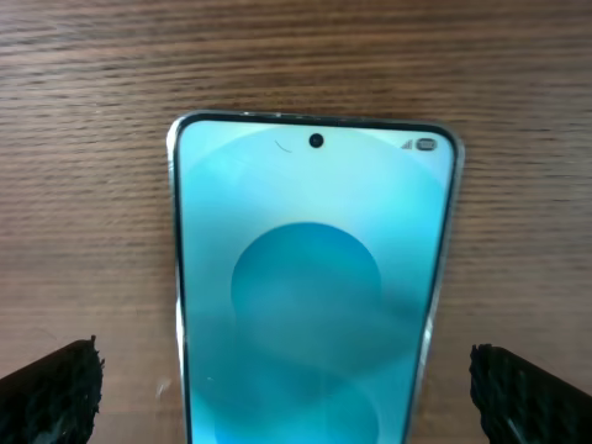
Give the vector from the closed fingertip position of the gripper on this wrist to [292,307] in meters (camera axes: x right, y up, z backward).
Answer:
(0.001, 0.011, -0.014)

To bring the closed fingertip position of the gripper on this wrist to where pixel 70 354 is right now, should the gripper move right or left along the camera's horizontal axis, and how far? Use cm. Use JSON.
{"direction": "left", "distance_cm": 4.6}

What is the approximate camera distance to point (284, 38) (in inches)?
3.81

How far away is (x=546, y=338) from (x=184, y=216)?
4.57 inches

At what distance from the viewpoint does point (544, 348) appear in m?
0.126

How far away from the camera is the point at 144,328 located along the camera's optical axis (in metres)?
0.122

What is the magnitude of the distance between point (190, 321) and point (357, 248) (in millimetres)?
50

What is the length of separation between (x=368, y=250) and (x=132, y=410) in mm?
95

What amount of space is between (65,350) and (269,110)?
0.072m

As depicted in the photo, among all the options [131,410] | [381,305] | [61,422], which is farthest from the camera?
[131,410]

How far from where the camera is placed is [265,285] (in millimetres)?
107

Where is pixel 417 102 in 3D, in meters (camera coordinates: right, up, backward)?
(0.031, 0.030, -0.102)

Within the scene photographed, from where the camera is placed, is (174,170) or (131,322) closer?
(174,170)

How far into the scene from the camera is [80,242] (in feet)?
0.369

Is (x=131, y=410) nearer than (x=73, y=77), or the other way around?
(x=73, y=77)

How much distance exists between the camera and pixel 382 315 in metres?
0.110

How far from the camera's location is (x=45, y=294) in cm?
11.7

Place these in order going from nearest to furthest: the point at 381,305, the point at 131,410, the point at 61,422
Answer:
the point at 61,422 < the point at 381,305 < the point at 131,410

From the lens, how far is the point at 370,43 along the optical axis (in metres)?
0.097

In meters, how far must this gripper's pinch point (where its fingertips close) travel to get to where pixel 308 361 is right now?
0.021

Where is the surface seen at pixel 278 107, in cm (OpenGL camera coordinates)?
(-0.5, 2.9, -10.1)

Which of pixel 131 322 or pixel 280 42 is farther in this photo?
pixel 131 322

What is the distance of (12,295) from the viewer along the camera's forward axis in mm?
118

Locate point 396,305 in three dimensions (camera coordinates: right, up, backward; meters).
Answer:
(0.027, -0.023, -0.109)

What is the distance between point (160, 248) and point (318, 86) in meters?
0.062

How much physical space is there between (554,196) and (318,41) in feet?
0.252

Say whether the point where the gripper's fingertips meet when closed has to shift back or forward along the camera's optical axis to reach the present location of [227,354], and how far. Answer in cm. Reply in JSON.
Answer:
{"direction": "forward", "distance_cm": 1.9}
